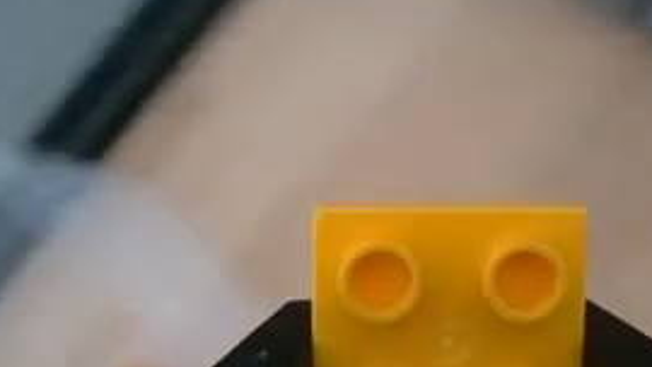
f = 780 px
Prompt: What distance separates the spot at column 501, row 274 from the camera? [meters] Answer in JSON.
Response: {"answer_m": 0.088}

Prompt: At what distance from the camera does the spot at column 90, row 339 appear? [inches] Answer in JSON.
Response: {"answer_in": 12.5}

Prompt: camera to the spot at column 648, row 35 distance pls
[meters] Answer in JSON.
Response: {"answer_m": 0.238}

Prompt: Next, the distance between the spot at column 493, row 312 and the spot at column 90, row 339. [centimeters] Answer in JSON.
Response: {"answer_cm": 26.0}

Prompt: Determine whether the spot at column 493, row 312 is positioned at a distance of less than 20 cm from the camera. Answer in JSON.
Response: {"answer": true}

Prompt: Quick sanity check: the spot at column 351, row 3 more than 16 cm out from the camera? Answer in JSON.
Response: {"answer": true}

